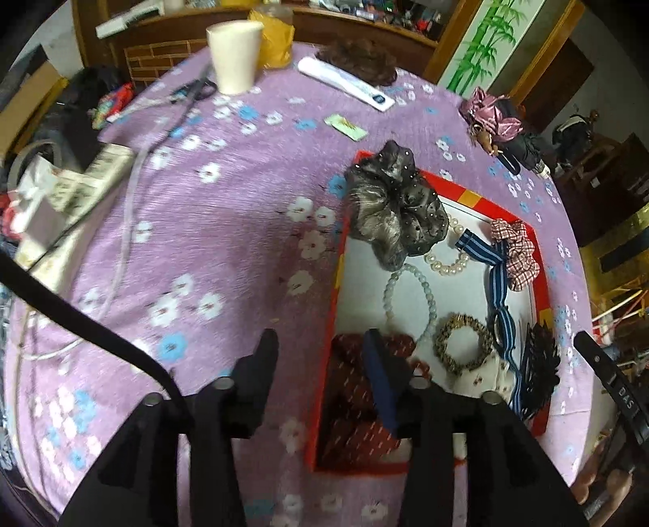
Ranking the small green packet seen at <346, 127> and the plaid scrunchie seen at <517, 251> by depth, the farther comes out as the small green packet.
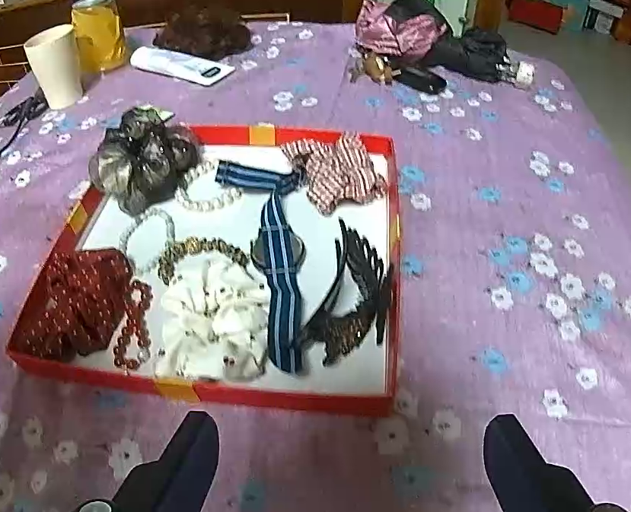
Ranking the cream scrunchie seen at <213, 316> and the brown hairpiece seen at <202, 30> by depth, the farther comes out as the brown hairpiece.
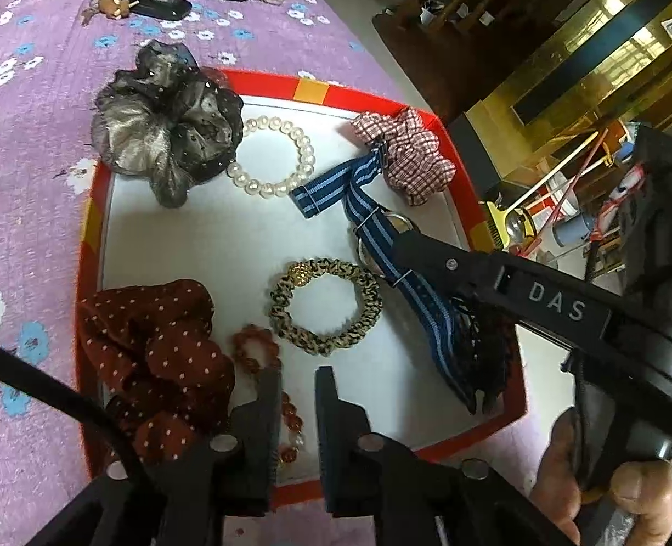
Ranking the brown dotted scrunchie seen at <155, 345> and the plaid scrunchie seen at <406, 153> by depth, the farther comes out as the plaid scrunchie.
